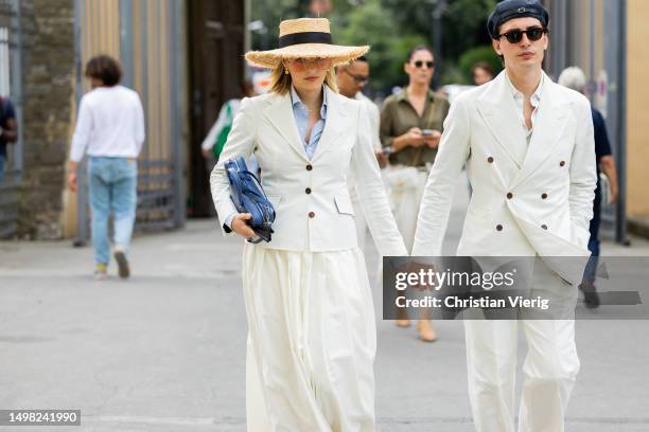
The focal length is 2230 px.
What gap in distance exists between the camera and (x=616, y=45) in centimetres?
2299

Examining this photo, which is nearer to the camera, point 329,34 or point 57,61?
point 329,34

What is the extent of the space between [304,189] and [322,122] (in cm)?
33

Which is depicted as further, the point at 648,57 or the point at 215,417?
the point at 648,57

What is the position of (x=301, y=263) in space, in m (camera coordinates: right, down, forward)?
(-0.09, 0.18, 8.49)

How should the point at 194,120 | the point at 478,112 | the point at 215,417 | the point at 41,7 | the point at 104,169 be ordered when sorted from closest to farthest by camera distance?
the point at 478,112
the point at 215,417
the point at 104,169
the point at 41,7
the point at 194,120

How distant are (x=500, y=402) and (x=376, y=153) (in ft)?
21.7

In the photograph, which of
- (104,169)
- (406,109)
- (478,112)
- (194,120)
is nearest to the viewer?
(478,112)

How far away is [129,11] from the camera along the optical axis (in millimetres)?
24969

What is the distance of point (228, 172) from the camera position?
8.45 m

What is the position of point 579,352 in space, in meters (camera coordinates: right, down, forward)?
(1.54, 0.82, 13.45)

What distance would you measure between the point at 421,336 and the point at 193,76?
16.8 metres

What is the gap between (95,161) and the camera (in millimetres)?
19136

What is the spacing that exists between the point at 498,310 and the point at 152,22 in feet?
61.2

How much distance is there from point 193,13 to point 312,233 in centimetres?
2239

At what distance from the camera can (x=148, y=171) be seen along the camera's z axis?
2638cm

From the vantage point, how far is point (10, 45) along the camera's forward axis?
924 inches

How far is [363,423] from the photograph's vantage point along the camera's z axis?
27.4 ft

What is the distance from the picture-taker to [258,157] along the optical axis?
8.74 metres

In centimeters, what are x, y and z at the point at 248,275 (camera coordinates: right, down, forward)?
(-29, 23, 865)

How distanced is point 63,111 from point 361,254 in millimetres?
15482

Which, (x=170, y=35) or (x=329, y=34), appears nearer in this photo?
(x=329, y=34)

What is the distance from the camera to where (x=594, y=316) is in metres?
15.8
